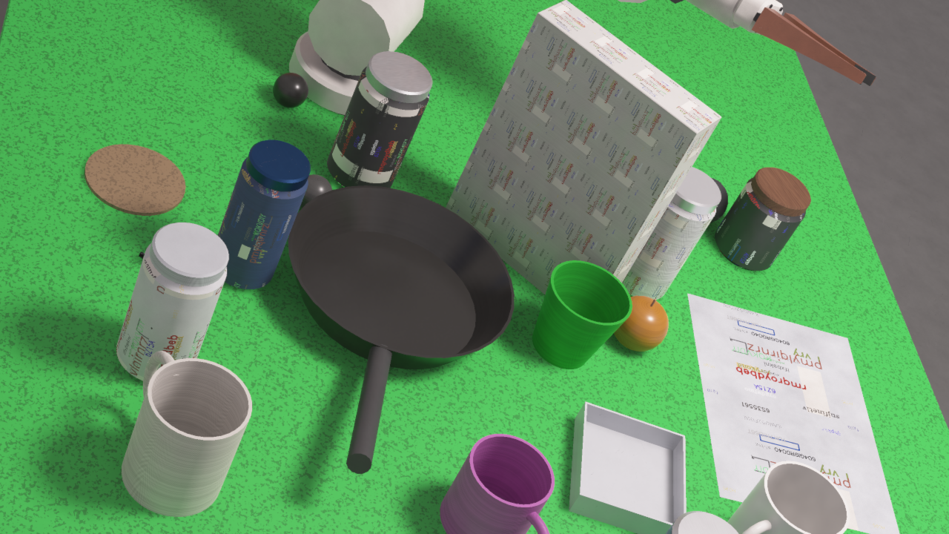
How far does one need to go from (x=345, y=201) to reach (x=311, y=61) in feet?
0.763

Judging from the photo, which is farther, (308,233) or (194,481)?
(308,233)

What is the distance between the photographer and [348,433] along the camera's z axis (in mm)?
1384

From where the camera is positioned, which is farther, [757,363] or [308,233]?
[757,363]

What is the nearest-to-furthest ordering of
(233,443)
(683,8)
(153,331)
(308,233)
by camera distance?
(233,443)
(153,331)
(308,233)
(683,8)

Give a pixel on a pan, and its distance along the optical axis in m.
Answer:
[396,288], 1.543 m

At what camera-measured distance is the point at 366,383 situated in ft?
4.477

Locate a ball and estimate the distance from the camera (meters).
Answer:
(290, 90), 1.670 meters

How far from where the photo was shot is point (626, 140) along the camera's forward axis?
148.8 cm

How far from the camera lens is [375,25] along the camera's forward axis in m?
1.646

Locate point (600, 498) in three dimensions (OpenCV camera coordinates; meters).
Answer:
(0.121, 0.222, 1.437)

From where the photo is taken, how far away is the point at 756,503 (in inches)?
54.76

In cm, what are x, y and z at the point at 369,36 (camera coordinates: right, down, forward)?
(-11.6, -25.5, 165.7)

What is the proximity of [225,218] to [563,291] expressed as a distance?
36.6cm

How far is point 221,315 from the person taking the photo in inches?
56.38

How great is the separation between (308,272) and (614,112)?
1.134ft

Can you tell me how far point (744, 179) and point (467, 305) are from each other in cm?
54.1

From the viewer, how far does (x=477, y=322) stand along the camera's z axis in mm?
1546

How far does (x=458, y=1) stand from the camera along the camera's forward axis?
1995 mm
